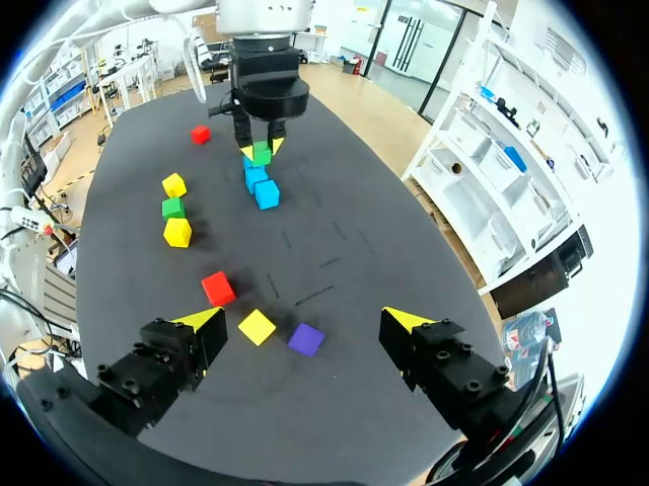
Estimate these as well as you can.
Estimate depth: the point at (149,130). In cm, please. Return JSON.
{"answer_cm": 40.0}
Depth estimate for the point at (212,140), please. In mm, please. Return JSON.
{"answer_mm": 404}
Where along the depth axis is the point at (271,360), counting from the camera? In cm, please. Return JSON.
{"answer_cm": 22.0}
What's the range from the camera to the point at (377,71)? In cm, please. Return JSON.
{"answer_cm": 337.1}
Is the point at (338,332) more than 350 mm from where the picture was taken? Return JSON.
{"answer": false}
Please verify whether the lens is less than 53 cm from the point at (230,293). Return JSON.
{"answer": true}
